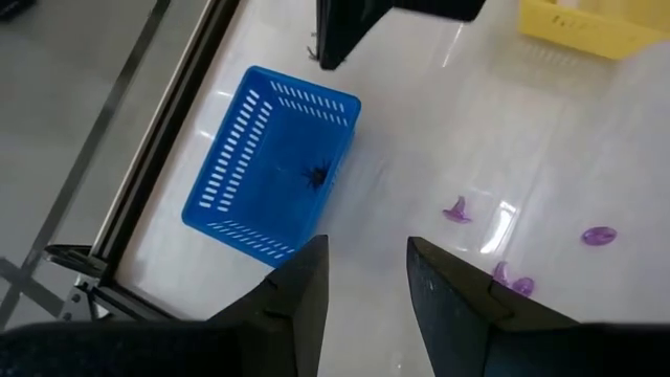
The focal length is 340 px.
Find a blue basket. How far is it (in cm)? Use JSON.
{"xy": [254, 204], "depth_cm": 33.9}
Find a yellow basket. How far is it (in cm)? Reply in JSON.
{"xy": [608, 27], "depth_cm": 25.2}
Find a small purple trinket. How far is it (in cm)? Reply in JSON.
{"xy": [599, 236], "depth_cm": 27.4}
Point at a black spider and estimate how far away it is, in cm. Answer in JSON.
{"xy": [315, 174], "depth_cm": 33.0}
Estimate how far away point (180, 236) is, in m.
0.357
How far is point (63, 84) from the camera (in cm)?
157.0
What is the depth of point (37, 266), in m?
1.421
